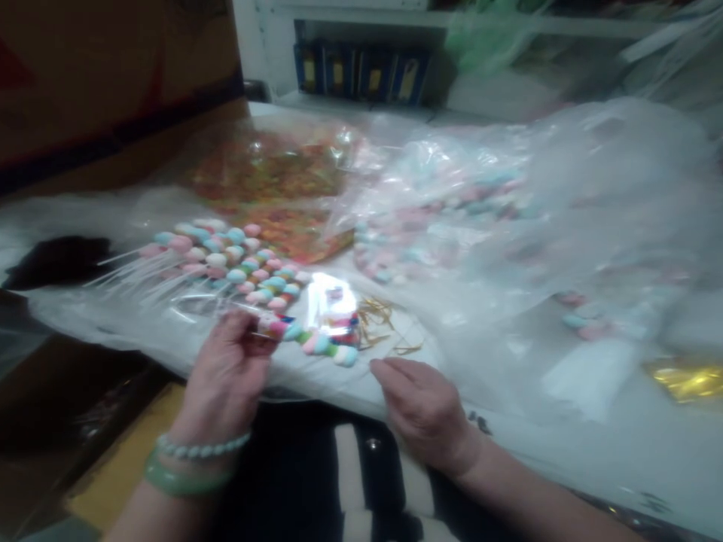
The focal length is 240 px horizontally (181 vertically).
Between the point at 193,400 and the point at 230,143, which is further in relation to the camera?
the point at 230,143

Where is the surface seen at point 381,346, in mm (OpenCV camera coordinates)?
(29, 152, 363)

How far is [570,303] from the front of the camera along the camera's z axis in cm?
45.6

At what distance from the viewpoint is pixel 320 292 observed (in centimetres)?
40.5

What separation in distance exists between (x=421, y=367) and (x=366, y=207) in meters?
0.36

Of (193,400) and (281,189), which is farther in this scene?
(281,189)

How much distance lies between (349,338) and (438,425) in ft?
0.58

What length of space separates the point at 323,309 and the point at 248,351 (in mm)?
148

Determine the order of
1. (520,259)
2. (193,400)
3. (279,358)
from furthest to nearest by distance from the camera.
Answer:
(520,259) > (279,358) > (193,400)

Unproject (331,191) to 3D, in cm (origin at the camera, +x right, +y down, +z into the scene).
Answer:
(-7.3, -25.0, 57.1)

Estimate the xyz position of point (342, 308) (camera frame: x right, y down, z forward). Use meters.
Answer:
(-0.032, 0.081, 0.383)

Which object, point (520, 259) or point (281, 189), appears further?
point (281, 189)

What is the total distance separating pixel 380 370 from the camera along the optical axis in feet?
0.78

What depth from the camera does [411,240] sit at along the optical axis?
17.34 inches

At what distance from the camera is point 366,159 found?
516 mm

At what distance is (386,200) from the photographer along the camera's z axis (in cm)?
45.8

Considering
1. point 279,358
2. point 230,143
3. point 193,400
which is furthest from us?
point 230,143

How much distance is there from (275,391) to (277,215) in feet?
1.40

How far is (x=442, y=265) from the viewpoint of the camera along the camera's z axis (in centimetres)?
32.7

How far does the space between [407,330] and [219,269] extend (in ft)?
1.05

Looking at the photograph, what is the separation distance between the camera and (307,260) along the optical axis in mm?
438

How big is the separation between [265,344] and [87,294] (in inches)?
12.06

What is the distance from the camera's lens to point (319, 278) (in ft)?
1.40
